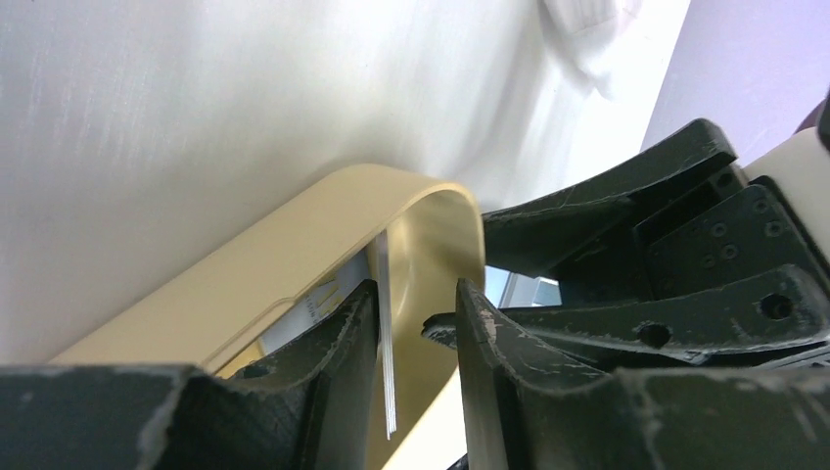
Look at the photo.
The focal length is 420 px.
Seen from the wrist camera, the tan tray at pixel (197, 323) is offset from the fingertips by 2.1 inches left.
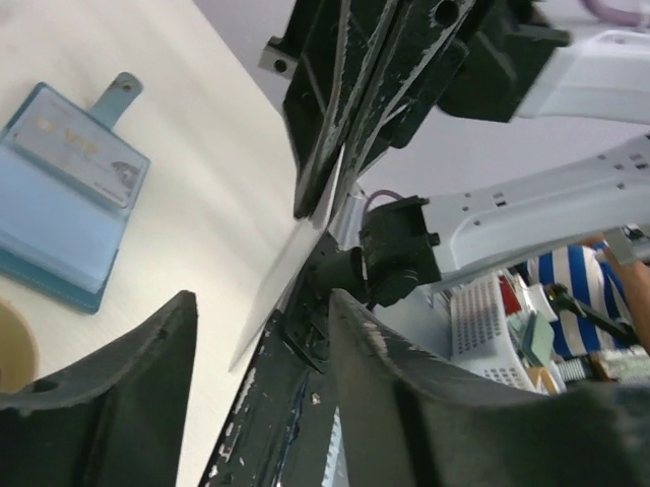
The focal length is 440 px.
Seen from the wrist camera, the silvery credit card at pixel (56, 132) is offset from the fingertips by 5.8 inches left.
